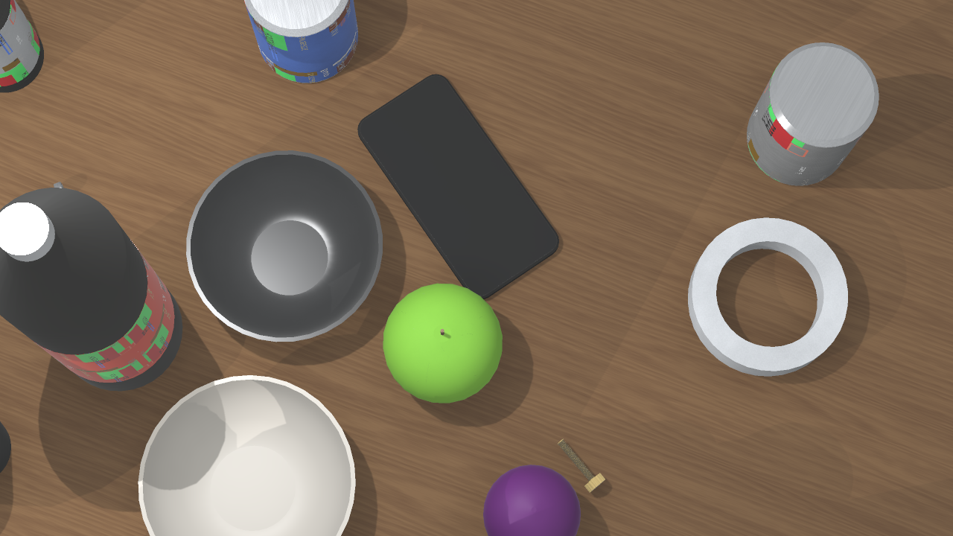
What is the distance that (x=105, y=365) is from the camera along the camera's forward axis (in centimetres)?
121.7

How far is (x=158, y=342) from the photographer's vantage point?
1.25 meters

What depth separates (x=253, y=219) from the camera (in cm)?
134.1

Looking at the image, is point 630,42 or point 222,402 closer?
point 222,402

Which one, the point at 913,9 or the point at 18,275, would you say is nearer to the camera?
the point at 18,275

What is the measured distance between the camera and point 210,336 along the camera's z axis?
132.9 cm

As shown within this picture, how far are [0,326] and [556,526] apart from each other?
0.42m

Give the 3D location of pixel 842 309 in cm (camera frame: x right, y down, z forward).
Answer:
(25.8, 2.9, 131.3)

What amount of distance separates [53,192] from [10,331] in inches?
10.20

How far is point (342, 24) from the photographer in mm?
1289

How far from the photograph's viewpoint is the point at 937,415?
1323 millimetres

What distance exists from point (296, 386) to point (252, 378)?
0.03 meters

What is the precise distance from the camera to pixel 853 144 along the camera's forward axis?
4.187 feet

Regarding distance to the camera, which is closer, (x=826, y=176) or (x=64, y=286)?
(x=64, y=286)

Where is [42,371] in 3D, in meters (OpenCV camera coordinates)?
(-0.307, 0.074, 1.322)

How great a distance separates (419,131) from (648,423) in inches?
10.51

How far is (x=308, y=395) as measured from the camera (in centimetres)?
127.7
